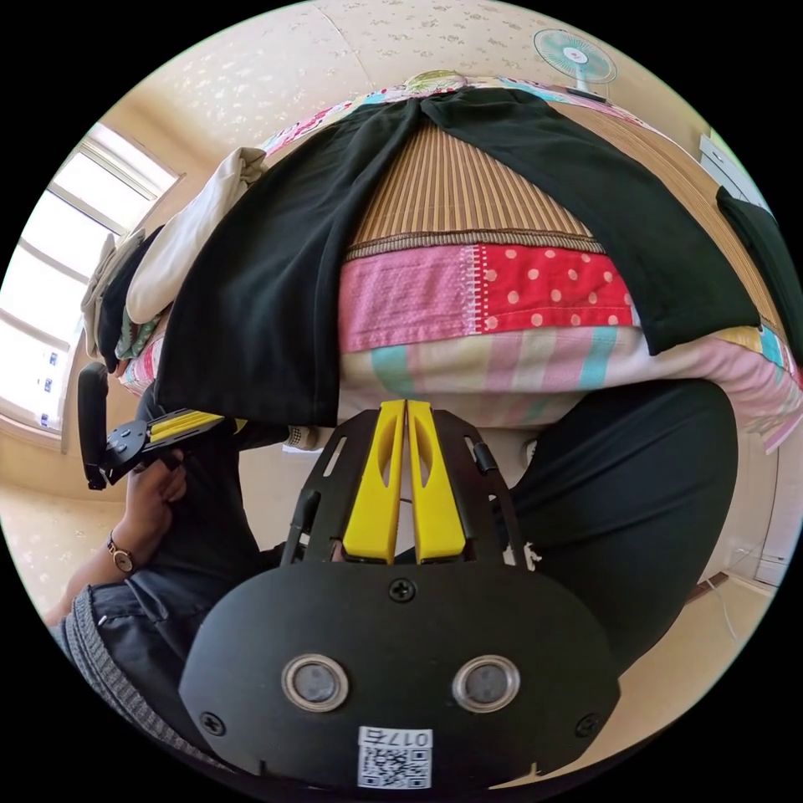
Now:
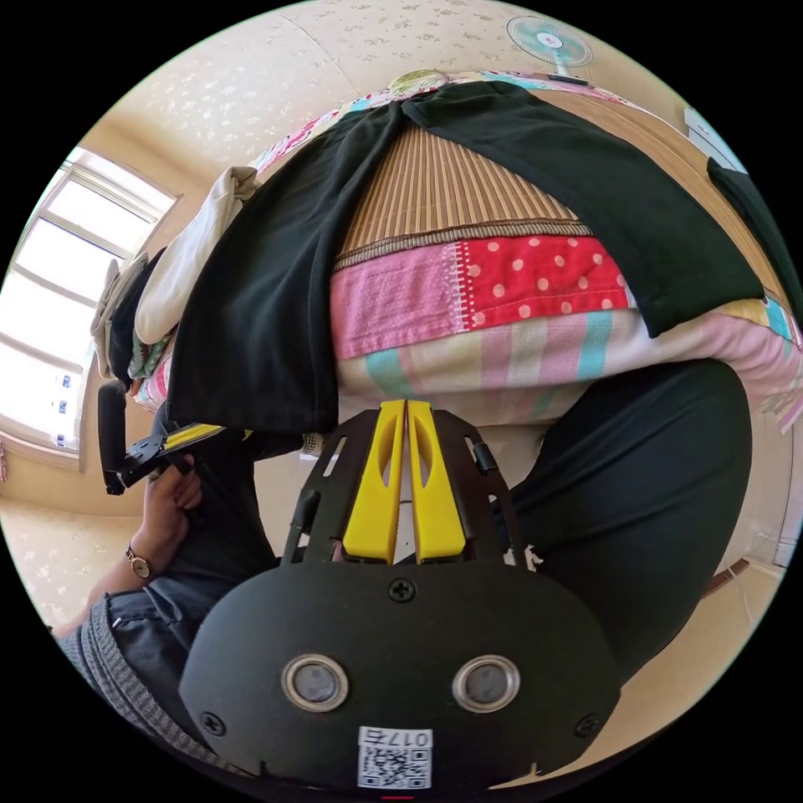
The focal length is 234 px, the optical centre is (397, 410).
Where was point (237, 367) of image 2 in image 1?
[232, 353]
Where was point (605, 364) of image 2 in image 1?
[605, 376]
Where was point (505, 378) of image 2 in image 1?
[509, 383]
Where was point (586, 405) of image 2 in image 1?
[581, 413]
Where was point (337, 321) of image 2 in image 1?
[345, 313]
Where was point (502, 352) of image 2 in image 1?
[510, 357]
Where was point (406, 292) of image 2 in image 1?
[421, 289]
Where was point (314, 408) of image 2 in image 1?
[313, 400]
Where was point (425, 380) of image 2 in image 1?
[429, 379]
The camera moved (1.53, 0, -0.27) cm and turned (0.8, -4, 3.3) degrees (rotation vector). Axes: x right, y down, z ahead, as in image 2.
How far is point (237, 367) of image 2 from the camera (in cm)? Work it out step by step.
Match in image 1: (232, 353)
Lens distortion: too large to triangulate
Depth: about 20.6 cm
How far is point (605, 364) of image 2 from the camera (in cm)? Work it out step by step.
Match in image 1: (605, 376)
Lens distortion: too large to triangulate
Depth: about 12.5 cm
